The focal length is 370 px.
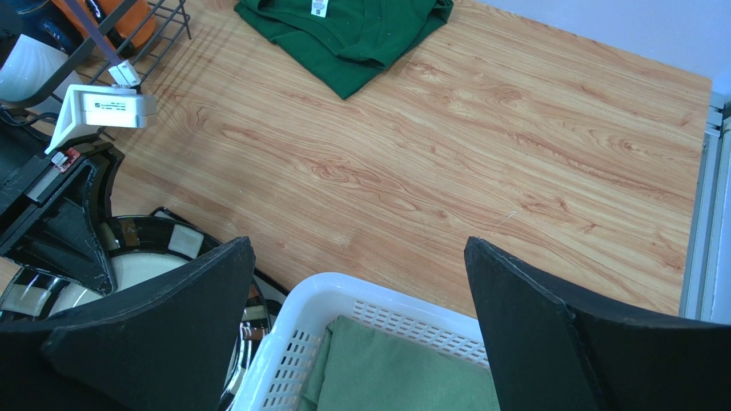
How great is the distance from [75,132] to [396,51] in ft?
1.161

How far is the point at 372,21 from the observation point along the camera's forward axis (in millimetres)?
488

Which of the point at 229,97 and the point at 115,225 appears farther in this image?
the point at 229,97

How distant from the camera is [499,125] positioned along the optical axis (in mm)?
460

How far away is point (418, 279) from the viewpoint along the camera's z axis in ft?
1.280

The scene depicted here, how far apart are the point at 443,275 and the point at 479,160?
0.148 meters

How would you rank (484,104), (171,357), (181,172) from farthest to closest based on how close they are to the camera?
(484,104) > (181,172) > (171,357)

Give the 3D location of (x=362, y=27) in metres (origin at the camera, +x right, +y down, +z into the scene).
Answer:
(0.003, -0.235, 0.485)

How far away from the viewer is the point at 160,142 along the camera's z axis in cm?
44.8

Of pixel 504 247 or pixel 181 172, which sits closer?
pixel 504 247

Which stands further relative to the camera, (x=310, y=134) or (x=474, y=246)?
(x=310, y=134)

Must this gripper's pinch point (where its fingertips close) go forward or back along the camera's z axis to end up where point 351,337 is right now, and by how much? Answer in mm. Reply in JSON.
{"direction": "forward", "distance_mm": 161}

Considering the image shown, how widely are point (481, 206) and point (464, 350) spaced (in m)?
0.175

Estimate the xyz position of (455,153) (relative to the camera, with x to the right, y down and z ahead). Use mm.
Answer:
(114, -62, 445)

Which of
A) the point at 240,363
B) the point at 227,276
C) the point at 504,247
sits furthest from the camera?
the point at 504,247

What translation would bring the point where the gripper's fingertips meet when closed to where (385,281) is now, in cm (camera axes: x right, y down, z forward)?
(2.7, 6.4, 24.0)

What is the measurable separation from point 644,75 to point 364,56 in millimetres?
380

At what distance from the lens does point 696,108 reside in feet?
1.547

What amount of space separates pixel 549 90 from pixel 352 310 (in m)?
0.389

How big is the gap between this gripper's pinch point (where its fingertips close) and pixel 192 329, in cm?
7.0

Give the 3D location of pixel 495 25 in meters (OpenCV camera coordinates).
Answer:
(0.192, -0.254, 0.519)

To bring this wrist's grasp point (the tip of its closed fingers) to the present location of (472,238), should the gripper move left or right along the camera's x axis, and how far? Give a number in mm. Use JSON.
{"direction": "right", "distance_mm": 46}

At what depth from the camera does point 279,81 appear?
48.2 centimetres

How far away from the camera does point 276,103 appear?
1.541ft

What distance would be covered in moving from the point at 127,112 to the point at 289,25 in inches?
11.64

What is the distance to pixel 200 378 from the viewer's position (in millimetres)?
102

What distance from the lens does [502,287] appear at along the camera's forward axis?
11.0cm
